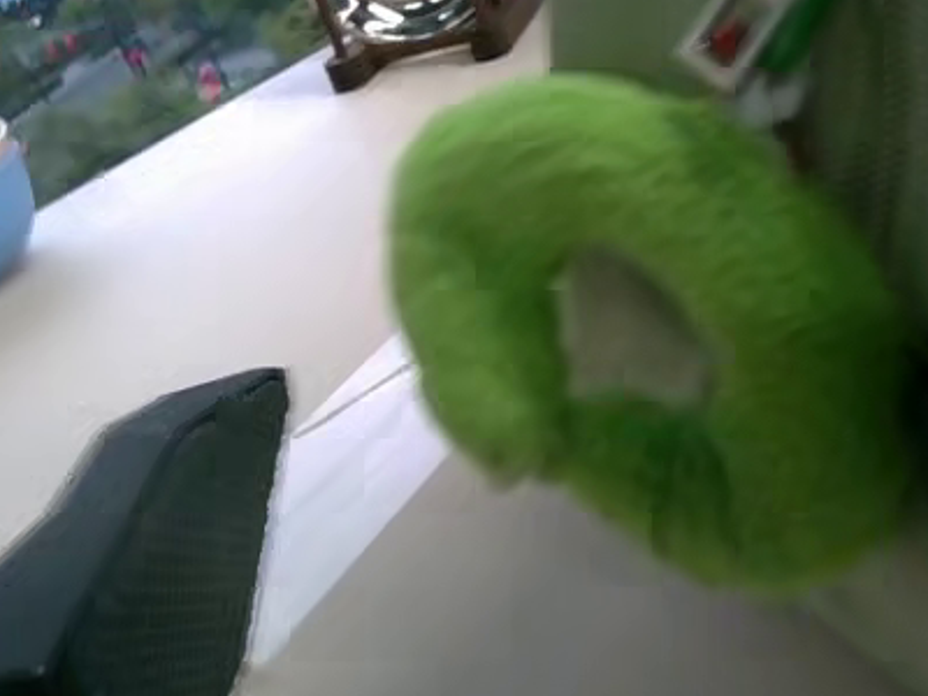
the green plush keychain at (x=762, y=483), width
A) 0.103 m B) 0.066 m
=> B
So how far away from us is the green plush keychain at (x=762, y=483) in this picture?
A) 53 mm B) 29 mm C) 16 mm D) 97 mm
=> D
